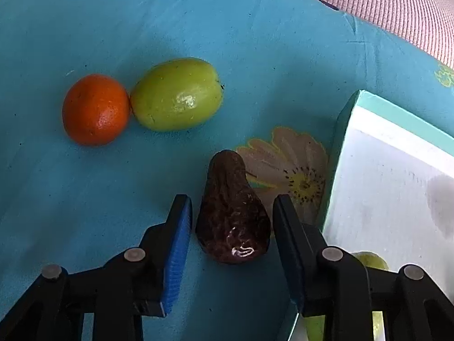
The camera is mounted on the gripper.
Which vertical line of a 3x3 composition grid lies farther from the small orange at pixel <95, 108>: right or left?
Answer: right
Suppose someone pokes the small orange at pixel <95, 108> so it slides right in the picture; does it go toward the centre or away from the centre of the frame?
Answer: toward the centre
Swinging the camera to the left, is the blue flowered cloth at pixel <0, 199> lost from view earlier or later than the middle of the current shot?
Answer: later
